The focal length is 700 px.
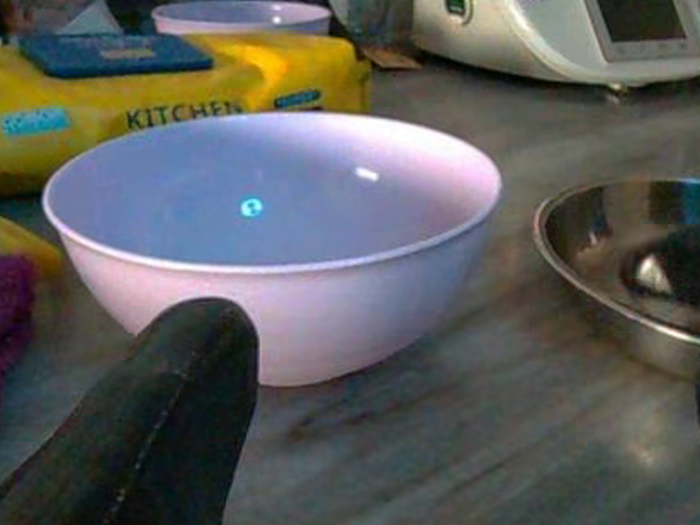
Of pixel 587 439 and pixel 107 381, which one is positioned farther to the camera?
pixel 587 439

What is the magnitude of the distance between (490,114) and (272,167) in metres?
0.290

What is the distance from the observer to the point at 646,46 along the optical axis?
57.3 cm

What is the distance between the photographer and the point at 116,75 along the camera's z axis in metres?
0.376

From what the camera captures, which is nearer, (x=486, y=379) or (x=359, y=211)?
(x=486, y=379)

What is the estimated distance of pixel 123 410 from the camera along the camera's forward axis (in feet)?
0.231

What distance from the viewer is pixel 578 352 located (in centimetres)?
23.6

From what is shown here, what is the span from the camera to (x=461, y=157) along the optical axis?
0.824ft

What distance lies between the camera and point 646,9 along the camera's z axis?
58.3 centimetres

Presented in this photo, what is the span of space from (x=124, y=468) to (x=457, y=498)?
0.435 feet

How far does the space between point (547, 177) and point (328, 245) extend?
0.630ft

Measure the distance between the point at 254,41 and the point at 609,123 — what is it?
268 mm

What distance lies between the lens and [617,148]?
1.499 ft

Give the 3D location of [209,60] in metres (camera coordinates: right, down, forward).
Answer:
(-0.078, -0.114, 0.404)

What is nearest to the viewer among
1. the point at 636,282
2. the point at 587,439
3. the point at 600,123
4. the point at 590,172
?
the point at 587,439

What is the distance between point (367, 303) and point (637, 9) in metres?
0.524

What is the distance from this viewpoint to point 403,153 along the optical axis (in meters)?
0.273

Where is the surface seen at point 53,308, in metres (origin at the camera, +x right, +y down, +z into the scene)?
(-0.112, 0.018, 0.273)

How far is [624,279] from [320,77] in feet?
0.733

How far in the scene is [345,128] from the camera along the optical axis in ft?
0.934

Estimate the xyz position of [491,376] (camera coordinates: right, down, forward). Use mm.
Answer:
(48, 39, 226)

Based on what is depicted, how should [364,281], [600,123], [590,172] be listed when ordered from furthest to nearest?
[600,123], [590,172], [364,281]

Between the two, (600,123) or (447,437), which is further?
(600,123)
